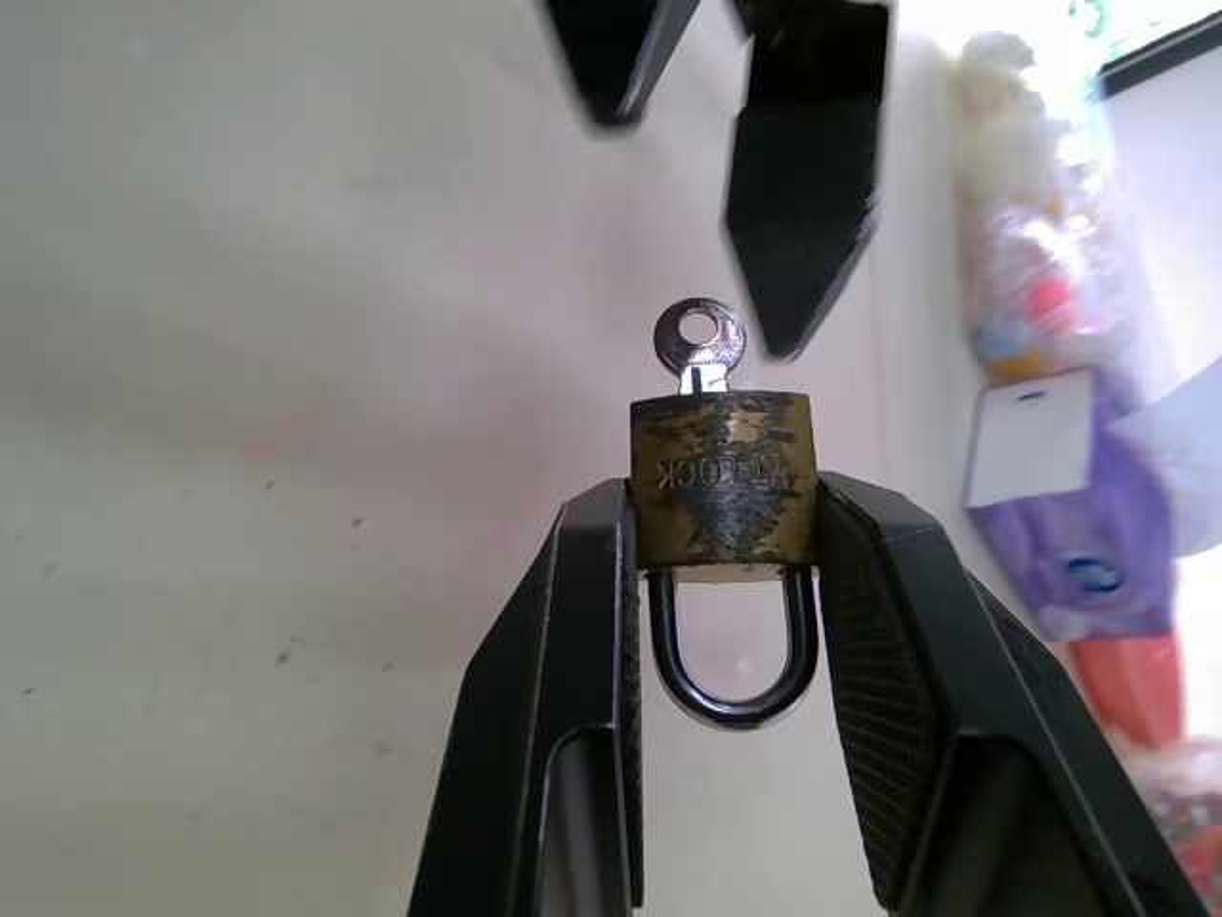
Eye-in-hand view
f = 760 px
Report the longest visible dimension of the padlock at [722, 459].
A. 0.108 m B. 0.058 m C. 0.031 m
B
the padlock at [722, 459], width
A. 0.022 m B. 0.041 m
A
What is the depth value of the padlock at [722, 459]?
A. 0.046 m B. 0.091 m
B
